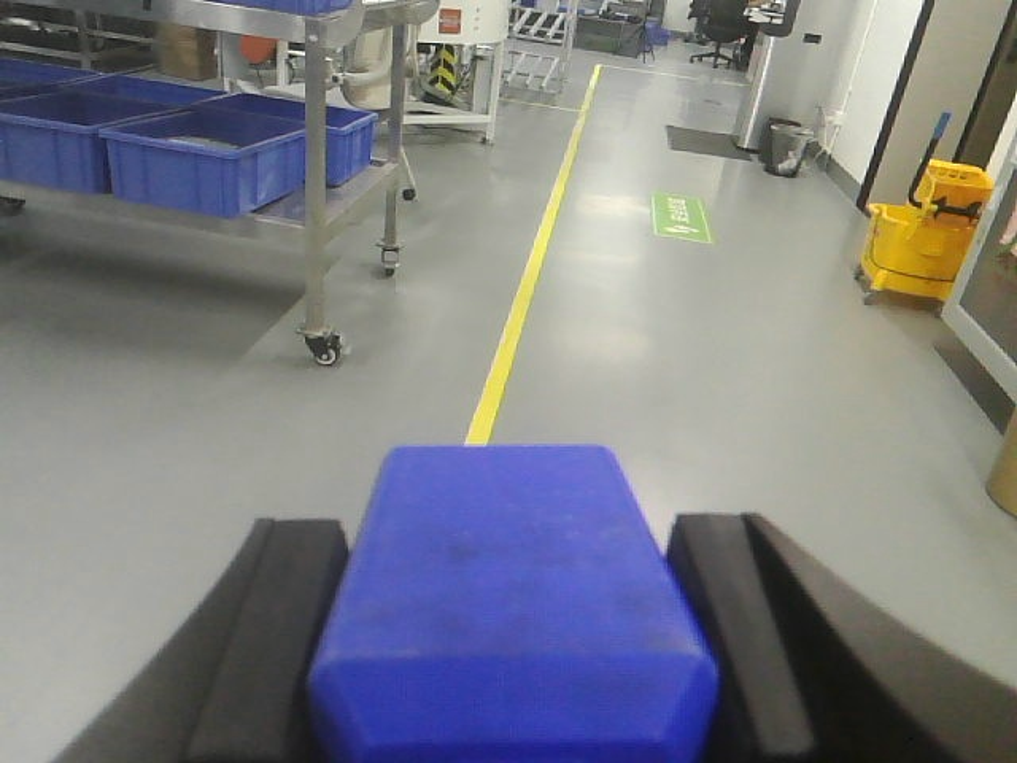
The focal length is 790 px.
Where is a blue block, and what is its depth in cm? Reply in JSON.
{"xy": [514, 623], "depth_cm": 8.4}
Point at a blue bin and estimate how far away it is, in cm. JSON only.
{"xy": [167, 162], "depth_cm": 186.5}
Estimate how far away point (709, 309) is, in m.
2.795
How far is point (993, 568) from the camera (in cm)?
171.2
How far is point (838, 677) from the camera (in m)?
0.080
